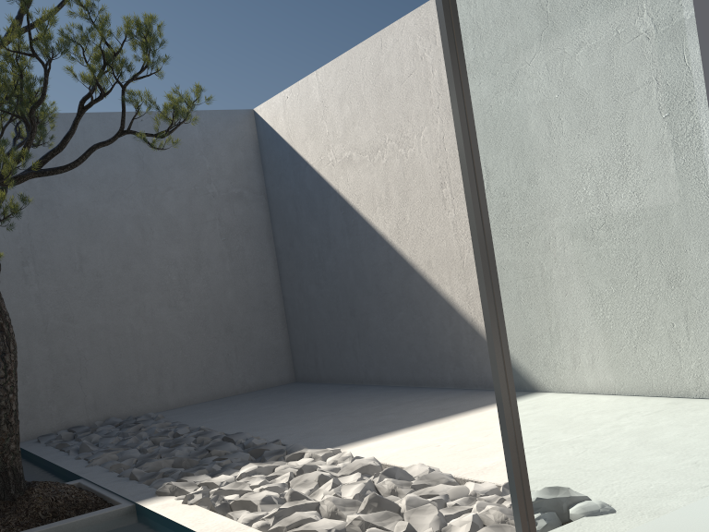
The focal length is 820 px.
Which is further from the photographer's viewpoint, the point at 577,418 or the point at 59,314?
the point at 59,314

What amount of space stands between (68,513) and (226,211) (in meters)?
4.41

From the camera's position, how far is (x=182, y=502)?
3.70 metres

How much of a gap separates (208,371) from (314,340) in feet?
3.43

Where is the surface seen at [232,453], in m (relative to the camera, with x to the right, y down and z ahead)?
(-0.72, 1.10, 4.74)

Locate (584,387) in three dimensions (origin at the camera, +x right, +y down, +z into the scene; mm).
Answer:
(553, 292, 1967)

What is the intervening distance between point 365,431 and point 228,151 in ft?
13.2

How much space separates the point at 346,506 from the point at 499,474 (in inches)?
27.0

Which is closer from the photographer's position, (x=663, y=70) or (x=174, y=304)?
(x=663, y=70)

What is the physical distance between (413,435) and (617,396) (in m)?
2.57

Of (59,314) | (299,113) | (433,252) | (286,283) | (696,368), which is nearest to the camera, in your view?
(696,368)

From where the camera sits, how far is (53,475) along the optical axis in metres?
5.20

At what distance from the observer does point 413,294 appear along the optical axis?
20.8ft

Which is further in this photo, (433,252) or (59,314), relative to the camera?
(59,314)

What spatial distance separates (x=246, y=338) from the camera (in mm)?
7888

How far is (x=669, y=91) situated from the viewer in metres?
2.25

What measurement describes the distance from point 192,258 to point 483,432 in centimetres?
415

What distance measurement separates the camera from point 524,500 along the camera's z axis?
182cm

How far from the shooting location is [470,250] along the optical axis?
573cm

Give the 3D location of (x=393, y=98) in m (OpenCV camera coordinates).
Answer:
(0.30, -1.27, 6.26)

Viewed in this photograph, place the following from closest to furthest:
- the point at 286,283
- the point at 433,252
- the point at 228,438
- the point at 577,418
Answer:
the point at 577,418, the point at 228,438, the point at 433,252, the point at 286,283

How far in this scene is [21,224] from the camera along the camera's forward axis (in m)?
6.88

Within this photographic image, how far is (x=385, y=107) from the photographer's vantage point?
6.36m
